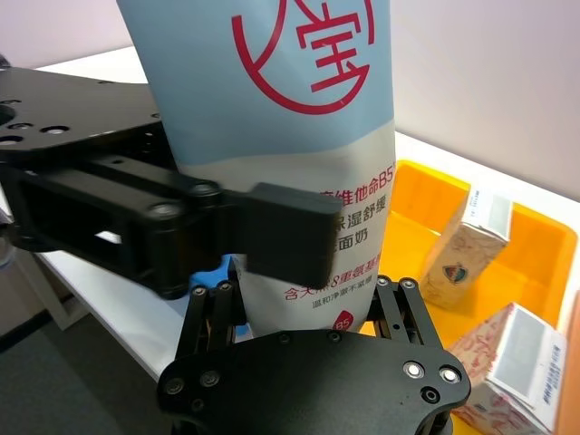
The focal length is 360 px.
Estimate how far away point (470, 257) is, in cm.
27.0
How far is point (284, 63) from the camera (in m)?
0.08
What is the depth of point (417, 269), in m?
0.35
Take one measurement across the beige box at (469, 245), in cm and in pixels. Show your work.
Real size ≈ 10.5 cm
Edge pixels: (432, 302), (501, 197)
Apparent size = √((501 - 432)² + (302 - 197)²) = 126 px
